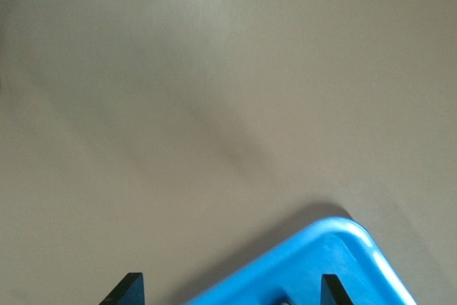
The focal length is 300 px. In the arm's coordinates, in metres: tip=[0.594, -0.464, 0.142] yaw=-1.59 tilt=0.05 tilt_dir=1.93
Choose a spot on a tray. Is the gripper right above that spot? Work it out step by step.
Tray: pixel (349, 250)
Where the gripper would land: (248, 221)
Offset right in the picture ≈ 0.103 m
Offset up in the picture ≈ -0.031 m
Picture right, in the arm's axes = (cos(yaw), sin(yaw)) = (cos(-1.59), sin(-1.59)) = (-0.019, -1.000)
Picture up, in the arm's axes = (-sin(yaw), cos(yaw)) = (1.000, -0.019)
Move = offset right × picture right + offset up × picture up = 0.103 × (-0.019, -1.000) + (-0.031) × (1.000, -0.019) = (-0.033, -0.102) m
New position = tip + move = (0.594, -0.464) + (-0.033, -0.102) = (0.561, -0.566) m
Distance to move = √((-0.033)² + (-0.102)²) = 0.107 m
Lined up (within 0.02 m)? 0.107 ≥ 0.02, so no
